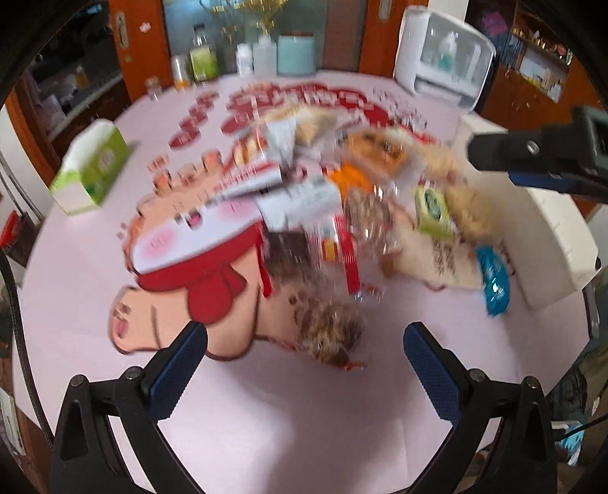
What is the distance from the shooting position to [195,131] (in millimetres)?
332

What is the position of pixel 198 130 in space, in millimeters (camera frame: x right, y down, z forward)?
(-181, -222, 334)

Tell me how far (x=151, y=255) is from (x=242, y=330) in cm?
12.8

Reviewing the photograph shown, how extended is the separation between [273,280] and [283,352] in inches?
2.47

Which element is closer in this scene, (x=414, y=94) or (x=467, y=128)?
(x=467, y=128)

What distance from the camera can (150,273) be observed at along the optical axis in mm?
198

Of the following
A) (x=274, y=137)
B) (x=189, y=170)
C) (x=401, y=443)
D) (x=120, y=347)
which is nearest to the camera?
(x=401, y=443)

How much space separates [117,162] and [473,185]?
571mm

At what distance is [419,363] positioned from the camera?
0.089m

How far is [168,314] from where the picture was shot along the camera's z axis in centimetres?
17.9

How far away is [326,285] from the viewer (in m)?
0.183

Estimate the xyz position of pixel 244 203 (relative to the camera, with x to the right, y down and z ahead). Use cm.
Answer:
(-6.4, -6.0, 24.5)

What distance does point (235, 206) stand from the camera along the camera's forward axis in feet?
0.794

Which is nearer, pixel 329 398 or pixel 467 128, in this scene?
pixel 329 398

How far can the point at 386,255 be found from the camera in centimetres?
20.2

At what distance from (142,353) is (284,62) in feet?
2.236

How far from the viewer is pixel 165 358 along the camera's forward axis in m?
0.074
